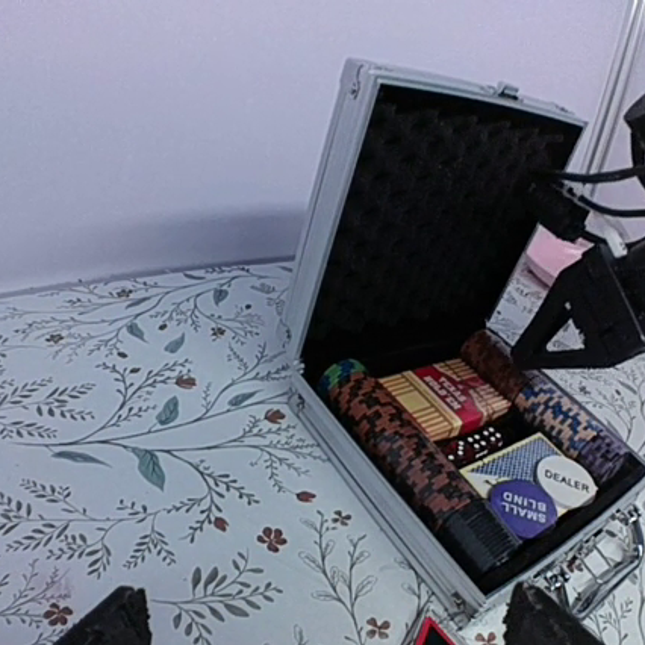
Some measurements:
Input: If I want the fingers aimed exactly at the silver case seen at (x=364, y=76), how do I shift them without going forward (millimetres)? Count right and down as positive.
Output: [18, -114]
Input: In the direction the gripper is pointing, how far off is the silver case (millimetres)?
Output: 211
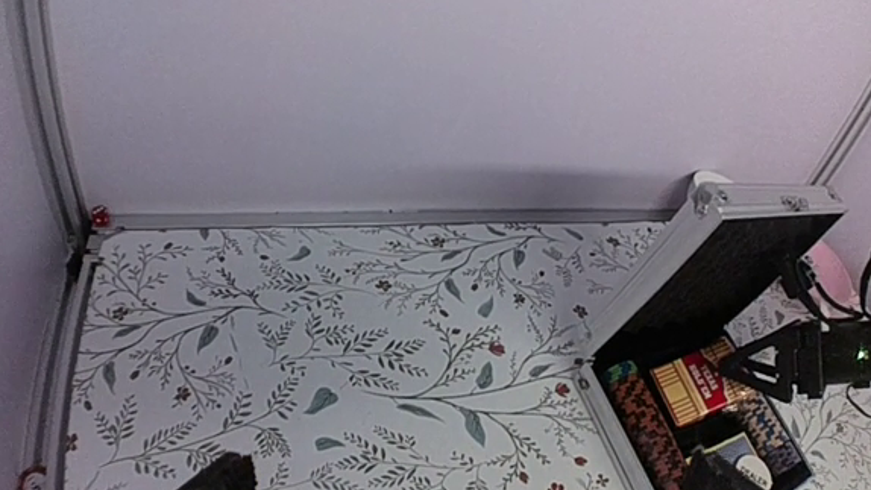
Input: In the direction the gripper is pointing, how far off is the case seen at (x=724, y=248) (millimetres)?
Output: 254
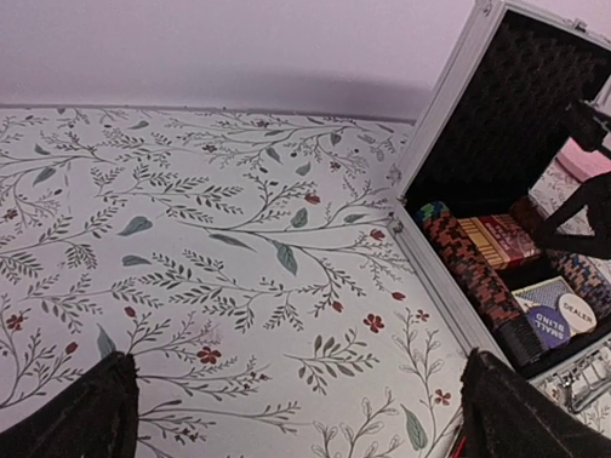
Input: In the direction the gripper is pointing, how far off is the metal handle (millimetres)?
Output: 89
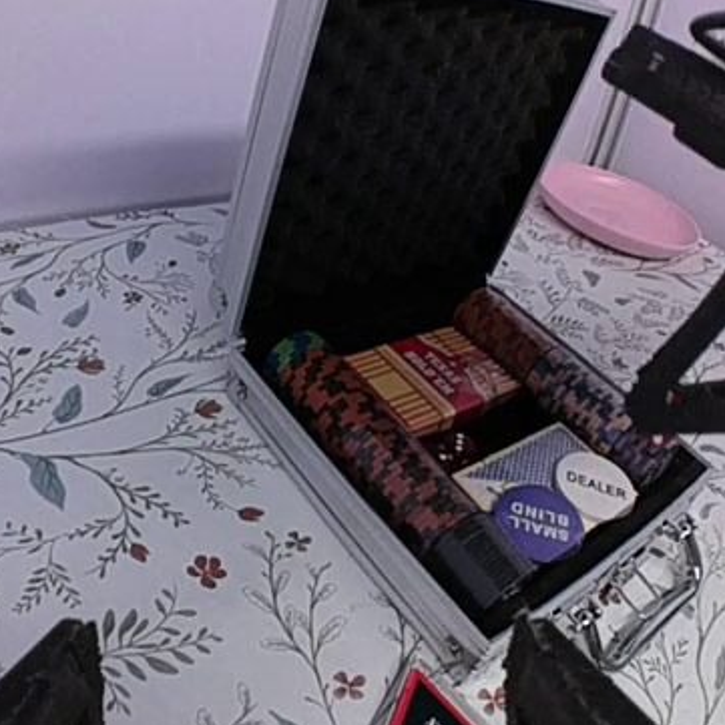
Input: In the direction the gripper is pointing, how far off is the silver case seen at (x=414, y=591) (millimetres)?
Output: 127
